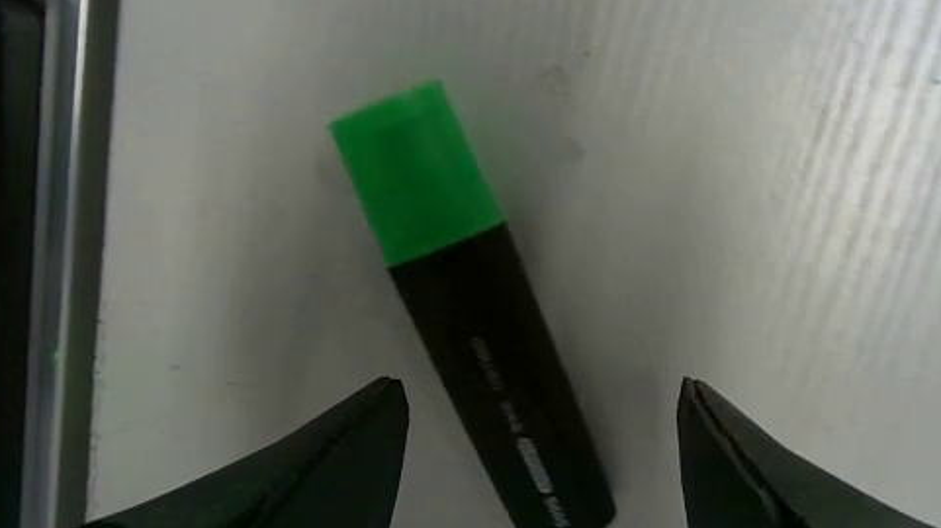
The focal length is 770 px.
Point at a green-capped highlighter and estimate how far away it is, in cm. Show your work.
Position in the image: (439, 223)
Opposite edges: (425, 342), (533, 297)
Size in the image = √((533 − 425)² + (342 − 297)²) = 117 px
Physical size ≈ 2.5 cm
Distance from the camera = focal length × physical size / size in the image = 770 × 2.5 / 117 = 16.5 cm
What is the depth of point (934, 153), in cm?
15.4
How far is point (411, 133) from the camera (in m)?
0.153
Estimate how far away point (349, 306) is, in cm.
18.1
